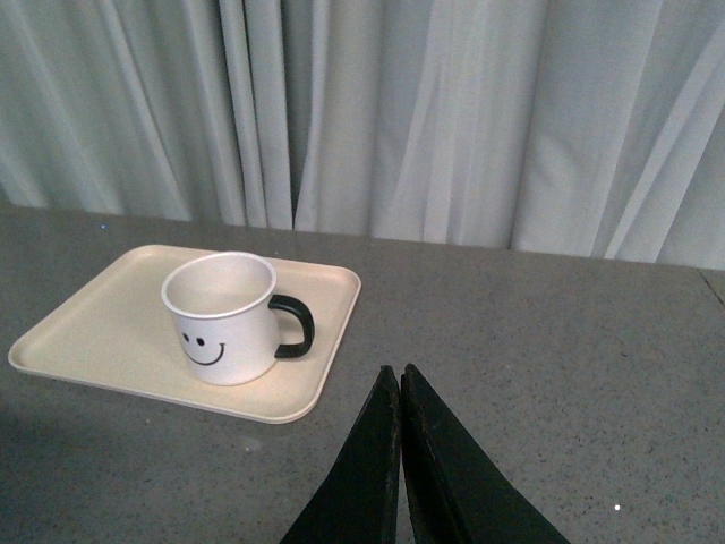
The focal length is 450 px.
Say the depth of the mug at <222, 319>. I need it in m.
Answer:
0.340 meters
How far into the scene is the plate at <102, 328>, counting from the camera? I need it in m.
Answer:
0.464 meters
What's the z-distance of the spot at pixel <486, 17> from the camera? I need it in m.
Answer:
0.444 meters
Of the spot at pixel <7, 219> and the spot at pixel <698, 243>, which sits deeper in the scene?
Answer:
The spot at pixel <7, 219>
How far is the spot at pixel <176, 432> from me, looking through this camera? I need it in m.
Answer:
0.358 meters
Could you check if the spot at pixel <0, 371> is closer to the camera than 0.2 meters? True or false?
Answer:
False
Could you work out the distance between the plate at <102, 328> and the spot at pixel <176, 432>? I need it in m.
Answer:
0.176 meters
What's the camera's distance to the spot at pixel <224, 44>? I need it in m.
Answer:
0.512 meters
